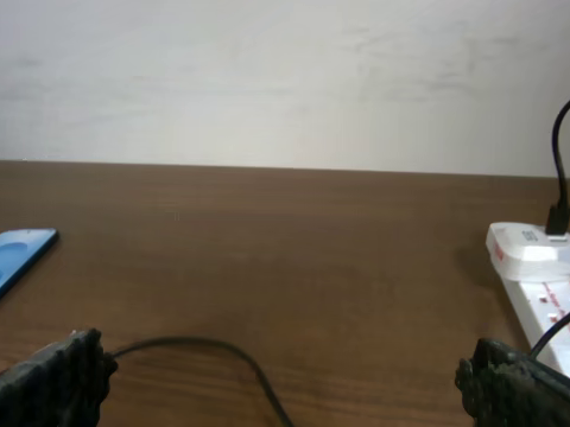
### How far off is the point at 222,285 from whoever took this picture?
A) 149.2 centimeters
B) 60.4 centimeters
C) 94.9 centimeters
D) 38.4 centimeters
D

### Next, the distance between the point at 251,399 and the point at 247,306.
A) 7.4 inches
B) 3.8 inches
B

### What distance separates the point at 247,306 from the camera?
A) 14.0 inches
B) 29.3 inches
A

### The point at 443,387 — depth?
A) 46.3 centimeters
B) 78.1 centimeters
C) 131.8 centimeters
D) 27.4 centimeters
D

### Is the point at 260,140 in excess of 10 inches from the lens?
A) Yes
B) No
A

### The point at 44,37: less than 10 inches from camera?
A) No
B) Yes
A

